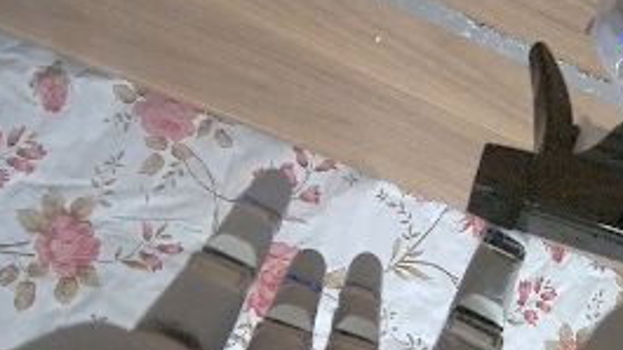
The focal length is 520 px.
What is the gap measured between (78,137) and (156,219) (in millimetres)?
104

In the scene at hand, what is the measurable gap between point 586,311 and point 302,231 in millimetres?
370

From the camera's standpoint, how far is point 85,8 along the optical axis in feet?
1.654

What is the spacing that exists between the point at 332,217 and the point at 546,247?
0.275m

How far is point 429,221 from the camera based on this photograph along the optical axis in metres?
0.607

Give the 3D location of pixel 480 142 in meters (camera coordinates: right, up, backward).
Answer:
(0.157, 0.027, -0.474)

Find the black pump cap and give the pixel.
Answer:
(614, 158)

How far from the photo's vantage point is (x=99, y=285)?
0.543 metres

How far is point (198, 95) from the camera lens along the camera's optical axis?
57.3cm

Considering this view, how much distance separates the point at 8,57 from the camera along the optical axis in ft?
1.958

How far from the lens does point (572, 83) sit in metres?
0.370

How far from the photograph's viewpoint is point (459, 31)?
1.220ft

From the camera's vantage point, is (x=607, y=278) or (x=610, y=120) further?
(x=607, y=278)

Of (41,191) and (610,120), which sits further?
(41,191)

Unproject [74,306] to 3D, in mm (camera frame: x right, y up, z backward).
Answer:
(-222, -121, -535)

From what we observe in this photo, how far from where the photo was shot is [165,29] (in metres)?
0.493

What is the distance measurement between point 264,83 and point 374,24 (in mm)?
146
